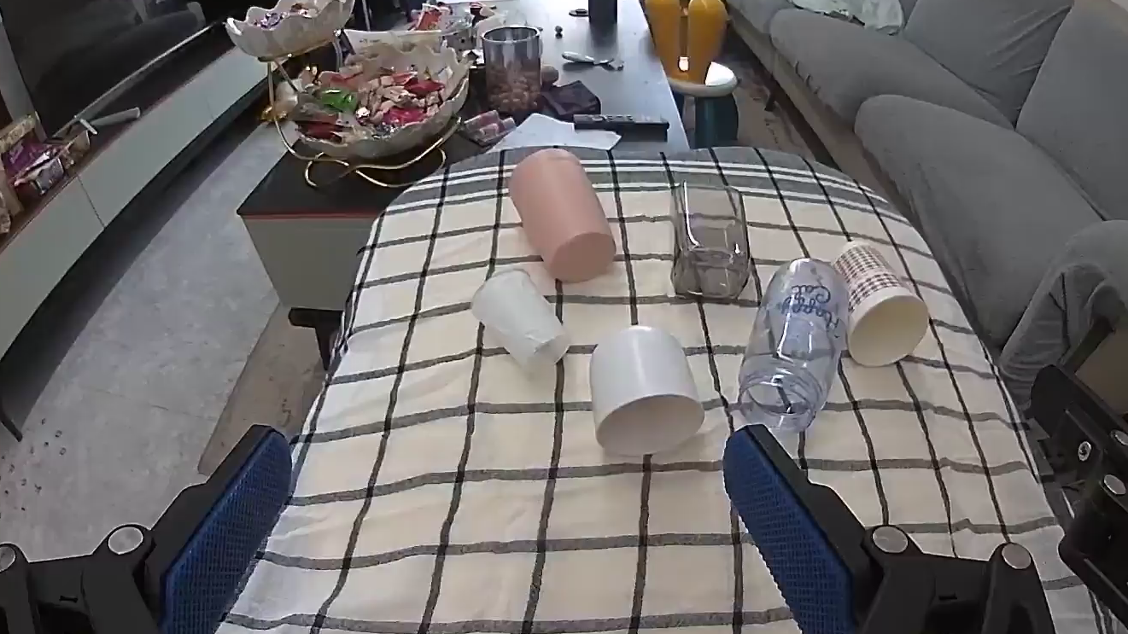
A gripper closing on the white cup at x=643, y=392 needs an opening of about 6.2 cm.
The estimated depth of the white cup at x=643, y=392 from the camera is 28.3 cm.
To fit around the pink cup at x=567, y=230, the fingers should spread 6.6 cm.
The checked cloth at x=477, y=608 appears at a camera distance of 25.4 cm.
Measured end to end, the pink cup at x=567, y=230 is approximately 12.0 cm.
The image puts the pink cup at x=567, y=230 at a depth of 40.7 cm.
